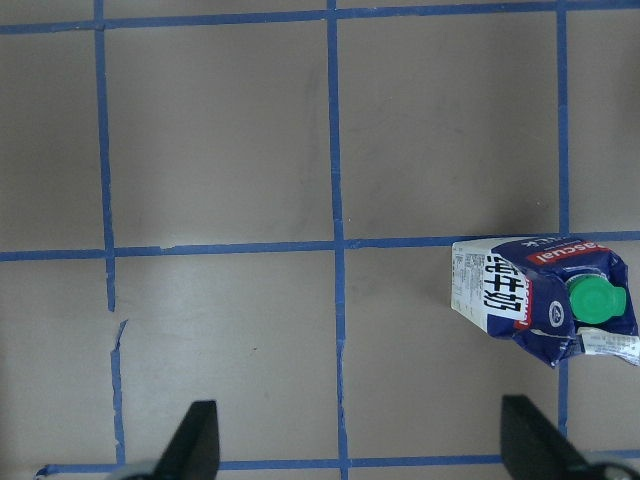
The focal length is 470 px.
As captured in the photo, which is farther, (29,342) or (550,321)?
(29,342)

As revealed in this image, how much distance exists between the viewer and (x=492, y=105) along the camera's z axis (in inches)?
18.97

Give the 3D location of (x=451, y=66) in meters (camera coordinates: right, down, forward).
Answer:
(0.133, -0.179, 0.480)

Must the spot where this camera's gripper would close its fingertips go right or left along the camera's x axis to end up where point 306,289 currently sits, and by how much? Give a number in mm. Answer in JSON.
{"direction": "left", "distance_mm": 28}

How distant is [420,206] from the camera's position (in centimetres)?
48.9

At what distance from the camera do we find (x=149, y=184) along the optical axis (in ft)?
1.612

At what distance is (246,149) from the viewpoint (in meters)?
0.488

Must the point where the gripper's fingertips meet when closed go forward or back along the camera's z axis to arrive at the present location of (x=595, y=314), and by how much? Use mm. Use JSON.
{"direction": "forward", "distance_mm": 141}

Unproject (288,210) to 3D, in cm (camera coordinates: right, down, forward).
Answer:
(-3.5, -3.1, 49.1)

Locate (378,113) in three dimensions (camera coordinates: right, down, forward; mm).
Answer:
(59, -132, 484)

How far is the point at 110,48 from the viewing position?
48.3 cm

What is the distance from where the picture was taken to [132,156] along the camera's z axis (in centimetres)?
49.0

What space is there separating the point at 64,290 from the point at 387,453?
391 mm

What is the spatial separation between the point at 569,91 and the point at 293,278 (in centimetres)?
34.7

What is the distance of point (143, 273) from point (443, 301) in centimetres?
32.1

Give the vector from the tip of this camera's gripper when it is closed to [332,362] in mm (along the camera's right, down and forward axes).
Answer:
(-1, 74, 340)

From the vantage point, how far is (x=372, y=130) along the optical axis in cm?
48.5

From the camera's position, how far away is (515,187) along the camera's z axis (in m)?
0.487

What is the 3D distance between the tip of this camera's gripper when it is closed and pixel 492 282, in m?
0.258

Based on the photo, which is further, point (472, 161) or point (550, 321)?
point (472, 161)

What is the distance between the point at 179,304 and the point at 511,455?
41.7cm

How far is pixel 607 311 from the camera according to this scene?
11.82 inches

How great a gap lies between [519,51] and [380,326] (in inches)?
12.60

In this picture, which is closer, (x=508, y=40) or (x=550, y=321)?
(x=550, y=321)

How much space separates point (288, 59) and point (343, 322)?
11.08 inches
